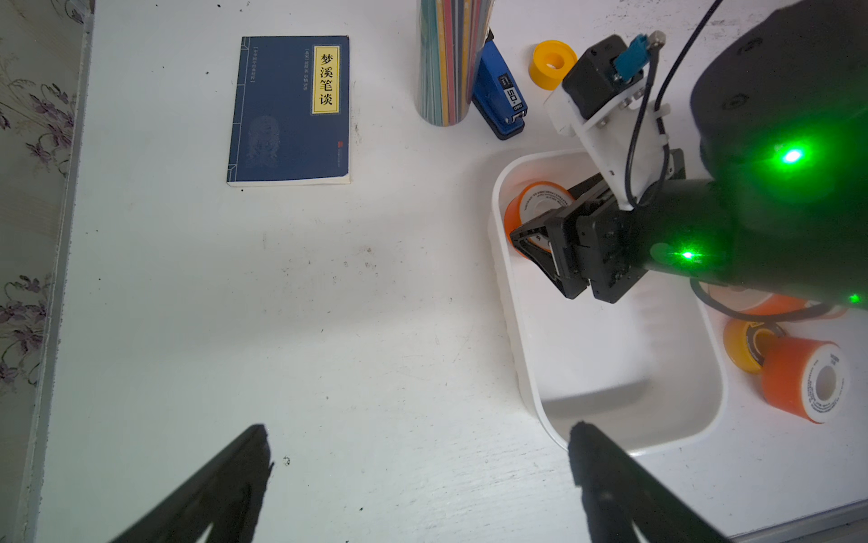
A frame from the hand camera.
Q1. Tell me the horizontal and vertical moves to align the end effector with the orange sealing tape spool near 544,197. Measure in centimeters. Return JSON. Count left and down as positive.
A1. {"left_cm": -11.3, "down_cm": -1.1}

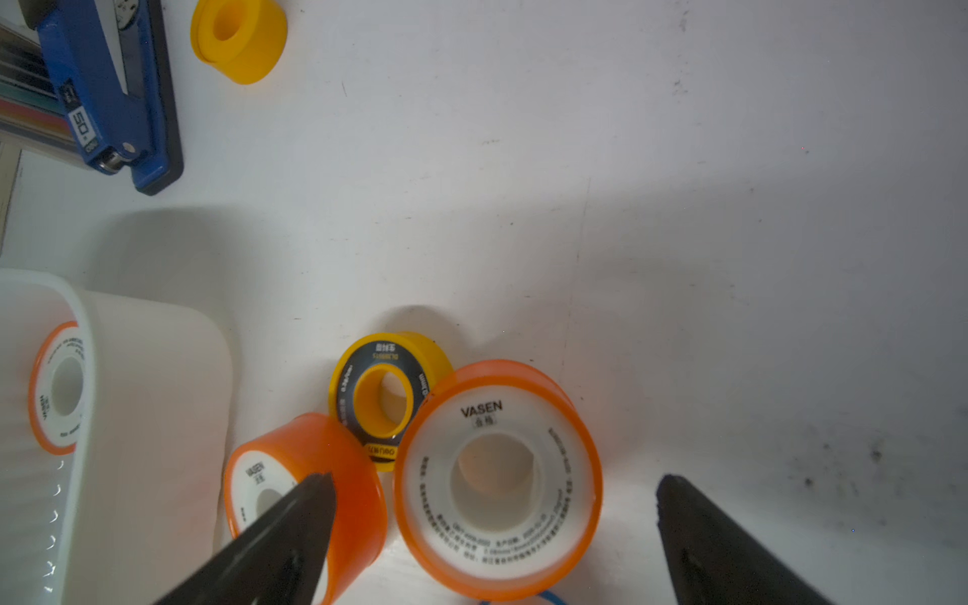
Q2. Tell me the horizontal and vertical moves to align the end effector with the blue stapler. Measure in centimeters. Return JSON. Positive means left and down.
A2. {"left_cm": 22.3, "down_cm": -8.4}

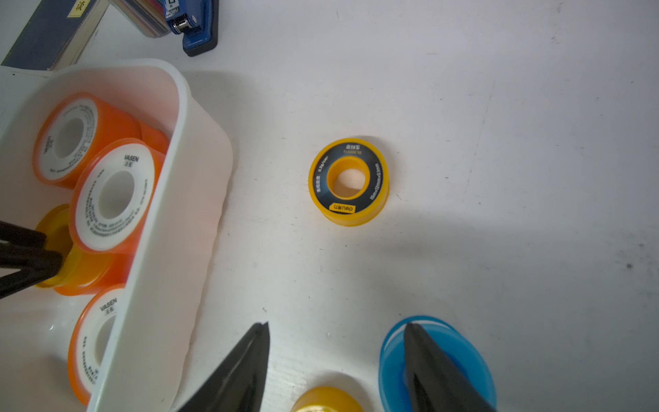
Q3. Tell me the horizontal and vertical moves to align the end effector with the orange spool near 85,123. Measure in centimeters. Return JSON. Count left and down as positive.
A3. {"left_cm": 18.7, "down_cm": -6.1}

